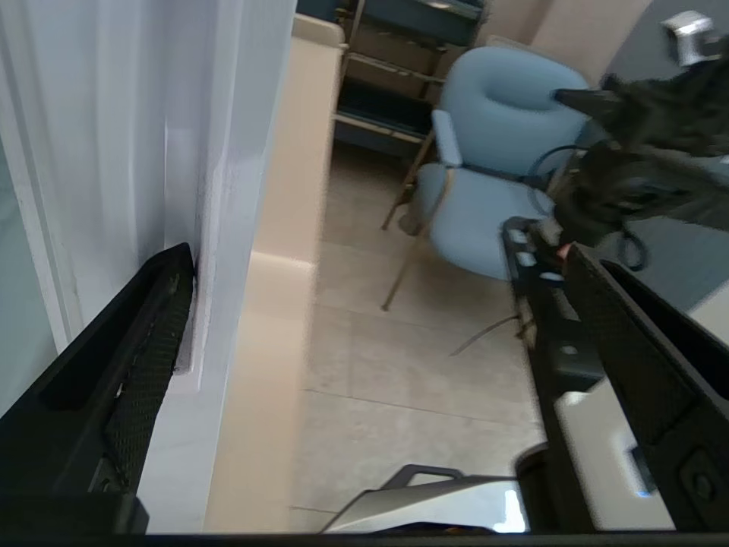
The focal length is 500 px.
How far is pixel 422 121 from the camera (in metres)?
2.270

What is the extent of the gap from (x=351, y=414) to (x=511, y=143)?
3.449 ft

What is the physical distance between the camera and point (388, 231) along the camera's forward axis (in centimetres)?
219.5

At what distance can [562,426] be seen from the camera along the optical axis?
552mm

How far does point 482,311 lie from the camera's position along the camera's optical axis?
2.058 metres

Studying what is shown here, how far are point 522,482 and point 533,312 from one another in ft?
0.684

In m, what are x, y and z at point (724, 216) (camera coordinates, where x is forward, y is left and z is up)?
(0.630, -0.441, 0.070)

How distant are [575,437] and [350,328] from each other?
4.149 ft

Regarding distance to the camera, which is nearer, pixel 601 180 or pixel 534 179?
pixel 601 180

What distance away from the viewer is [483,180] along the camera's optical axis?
69.79 inches

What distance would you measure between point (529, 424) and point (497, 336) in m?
0.369

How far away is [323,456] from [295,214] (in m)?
1.081

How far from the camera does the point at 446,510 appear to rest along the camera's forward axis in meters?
1.123

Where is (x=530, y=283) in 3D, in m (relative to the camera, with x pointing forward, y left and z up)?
(0.686, -0.224, -0.014)

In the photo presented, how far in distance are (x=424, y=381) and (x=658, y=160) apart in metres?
1.258

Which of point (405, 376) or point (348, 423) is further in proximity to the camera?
point (405, 376)

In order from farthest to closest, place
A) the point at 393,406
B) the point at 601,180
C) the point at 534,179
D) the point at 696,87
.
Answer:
the point at 534,179, the point at 393,406, the point at 601,180, the point at 696,87

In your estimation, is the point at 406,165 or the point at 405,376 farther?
the point at 406,165

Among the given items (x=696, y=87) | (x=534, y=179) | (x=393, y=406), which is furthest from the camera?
(x=534, y=179)

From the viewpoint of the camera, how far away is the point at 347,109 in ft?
7.234

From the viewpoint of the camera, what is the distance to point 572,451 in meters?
0.533

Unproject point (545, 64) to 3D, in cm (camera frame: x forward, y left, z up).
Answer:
(157.3, -56.0, 64.8)

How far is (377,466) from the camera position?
1.456 m
